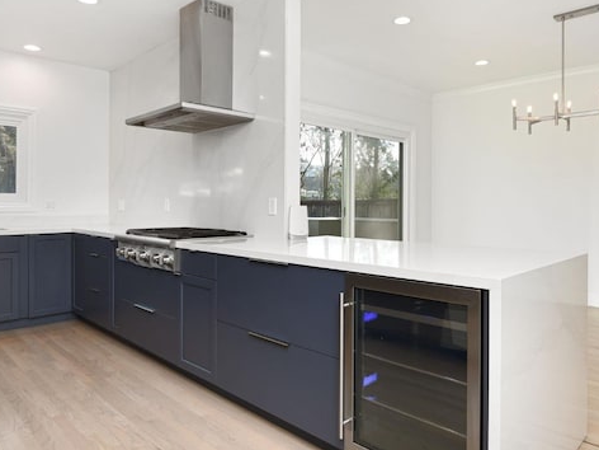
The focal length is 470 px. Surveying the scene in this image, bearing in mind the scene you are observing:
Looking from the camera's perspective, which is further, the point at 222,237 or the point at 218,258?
the point at 222,237

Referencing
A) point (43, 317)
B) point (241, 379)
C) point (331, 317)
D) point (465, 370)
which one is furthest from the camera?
point (43, 317)

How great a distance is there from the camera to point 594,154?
4750 mm

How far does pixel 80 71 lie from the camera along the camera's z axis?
16.3 feet

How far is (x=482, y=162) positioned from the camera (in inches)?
224

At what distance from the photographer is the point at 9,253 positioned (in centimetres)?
409

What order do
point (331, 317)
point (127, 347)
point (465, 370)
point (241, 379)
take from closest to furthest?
point (465, 370) < point (331, 317) < point (241, 379) < point (127, 347)

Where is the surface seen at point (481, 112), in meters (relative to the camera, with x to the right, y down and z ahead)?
(2.28, -1.40, 5.66)

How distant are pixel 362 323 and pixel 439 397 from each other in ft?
1.29

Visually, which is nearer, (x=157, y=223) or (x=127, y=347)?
(x=127, y=347)

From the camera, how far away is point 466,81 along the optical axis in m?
5.46

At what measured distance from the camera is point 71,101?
4.93 m

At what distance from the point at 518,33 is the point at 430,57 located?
3.01 ft

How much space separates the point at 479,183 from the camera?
5.74 metres

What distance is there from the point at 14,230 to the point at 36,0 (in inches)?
74.1

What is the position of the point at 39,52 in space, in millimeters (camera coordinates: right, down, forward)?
(-2448, -1632, 4544)

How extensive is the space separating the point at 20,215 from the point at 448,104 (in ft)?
16.6

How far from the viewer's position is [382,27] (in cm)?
379

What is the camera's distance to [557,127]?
497cm

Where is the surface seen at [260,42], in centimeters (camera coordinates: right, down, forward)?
(-26, -125, 319)

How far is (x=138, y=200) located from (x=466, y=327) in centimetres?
393

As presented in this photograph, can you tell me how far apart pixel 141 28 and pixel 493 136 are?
408 cm
